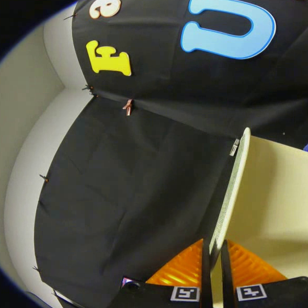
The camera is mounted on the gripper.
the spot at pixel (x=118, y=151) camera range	1037mm
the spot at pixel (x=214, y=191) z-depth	808mm
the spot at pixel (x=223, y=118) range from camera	866mm
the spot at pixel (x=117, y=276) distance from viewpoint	694mm
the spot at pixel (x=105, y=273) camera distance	708mm
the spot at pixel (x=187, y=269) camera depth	83mm
